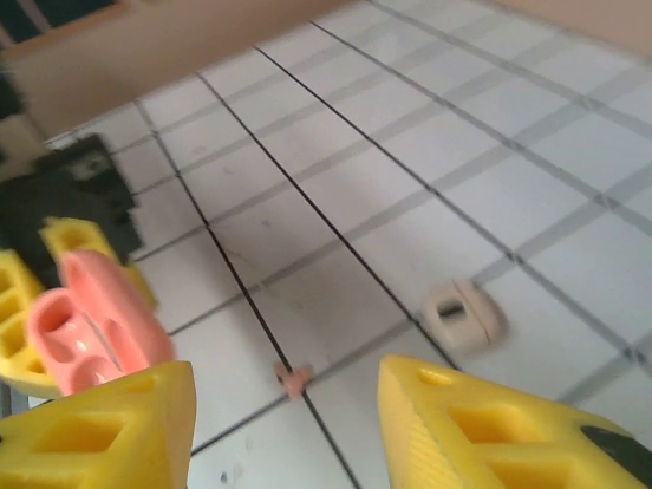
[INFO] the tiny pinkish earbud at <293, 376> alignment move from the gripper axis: It's 1 centimeter right and 18 centimeters down.
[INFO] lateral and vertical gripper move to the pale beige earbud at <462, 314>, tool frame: It's 13 centimeters right and 14 centimeters down.
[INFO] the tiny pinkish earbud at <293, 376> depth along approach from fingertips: 18 centimeters.
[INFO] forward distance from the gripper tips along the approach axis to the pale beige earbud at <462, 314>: 19 centimeters.
